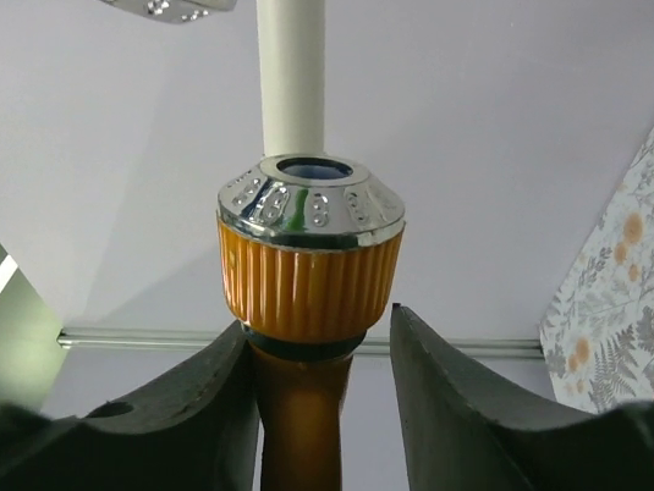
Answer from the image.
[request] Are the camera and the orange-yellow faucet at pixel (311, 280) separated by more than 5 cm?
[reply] yep
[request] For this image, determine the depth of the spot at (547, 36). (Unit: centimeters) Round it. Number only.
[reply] 50
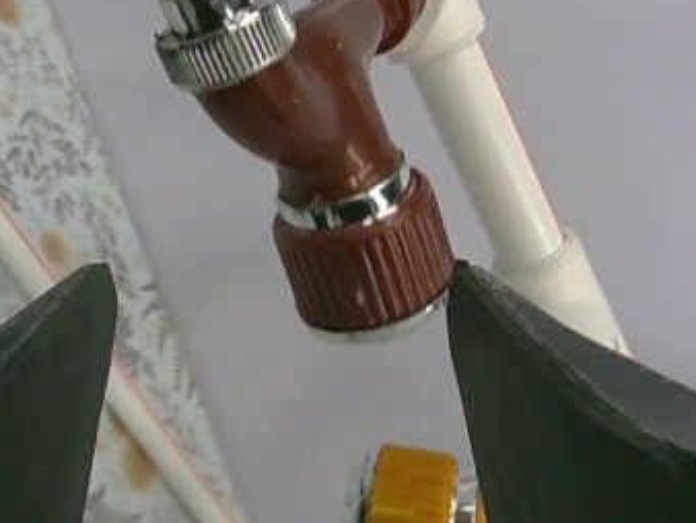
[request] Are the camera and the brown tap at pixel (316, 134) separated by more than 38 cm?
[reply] nope
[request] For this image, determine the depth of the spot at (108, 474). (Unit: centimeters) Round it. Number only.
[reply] 62
